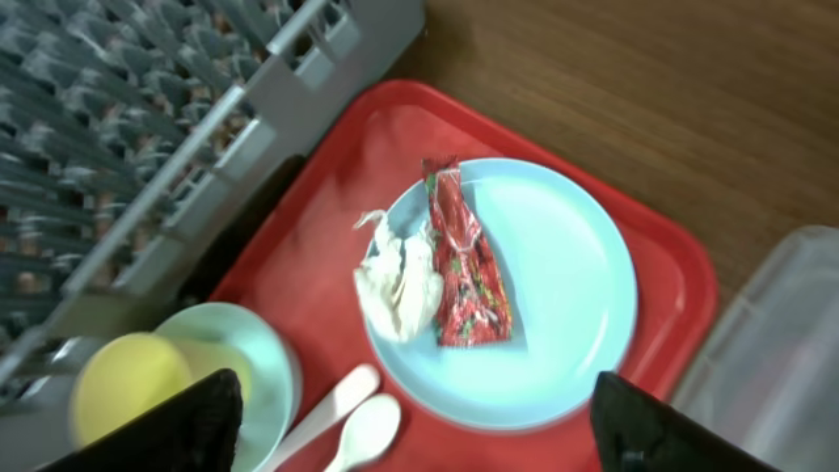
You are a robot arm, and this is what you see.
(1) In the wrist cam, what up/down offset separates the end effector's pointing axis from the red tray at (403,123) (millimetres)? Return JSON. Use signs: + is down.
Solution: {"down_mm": -10}
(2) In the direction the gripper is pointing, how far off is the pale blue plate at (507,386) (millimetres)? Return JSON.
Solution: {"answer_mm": 150}
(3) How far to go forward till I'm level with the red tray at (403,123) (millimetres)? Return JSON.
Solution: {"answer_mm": 280}
